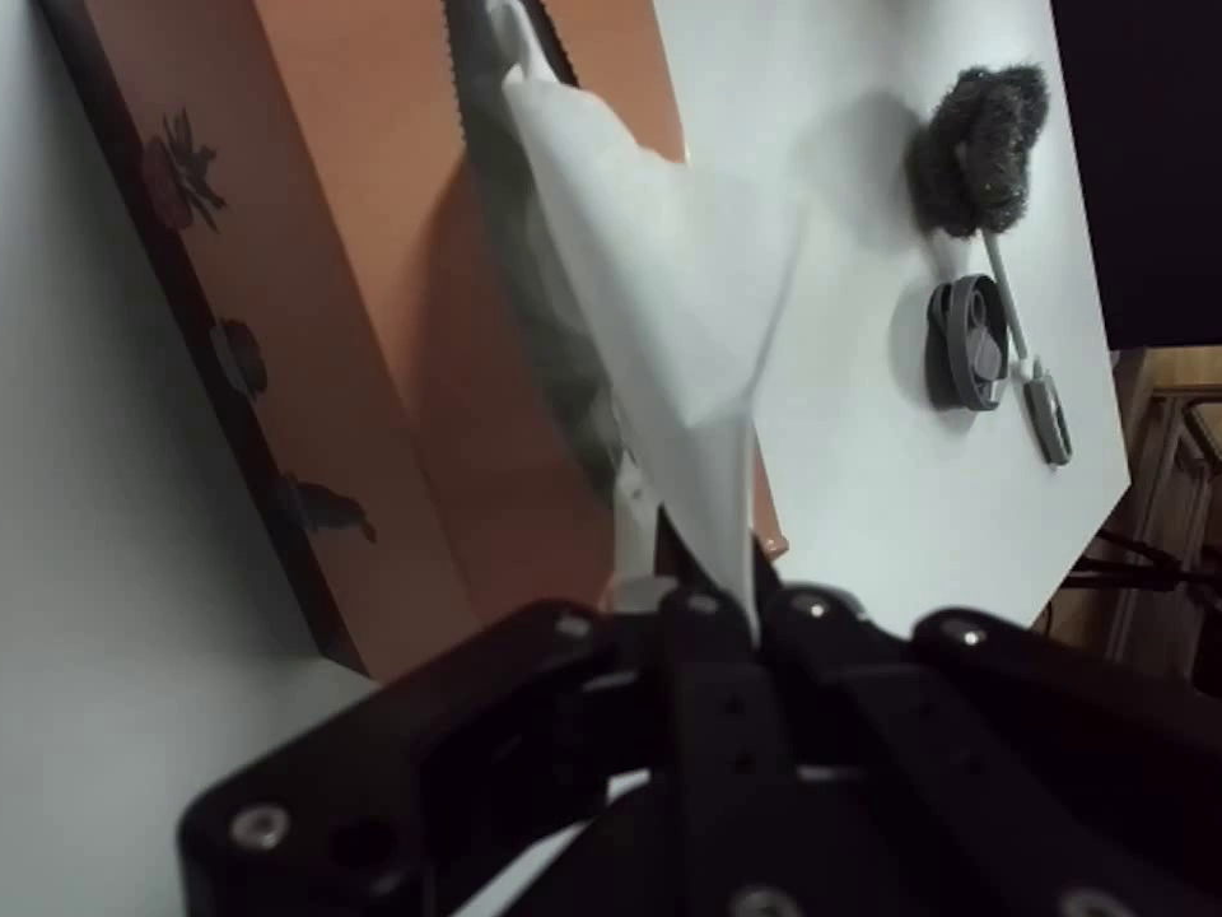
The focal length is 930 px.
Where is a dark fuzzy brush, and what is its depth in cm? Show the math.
Position in the image: (970, 148)
Edges: (918, 133), (1027, 158)
Size in the image = √((1027 - 918)² + (158 - 133)²) = 112 px
Physical size ≈ 6.2 cm
Depth = focal length × physical size / size in the image = 930 × 6.2 / 112 = 51.5 cm
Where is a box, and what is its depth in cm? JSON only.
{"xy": [269, 103], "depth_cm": 19.8}
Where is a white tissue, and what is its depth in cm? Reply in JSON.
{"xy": [670, 307], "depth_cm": 15.9}
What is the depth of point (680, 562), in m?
0.147
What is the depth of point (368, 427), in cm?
22.9
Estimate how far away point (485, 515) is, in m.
0.227
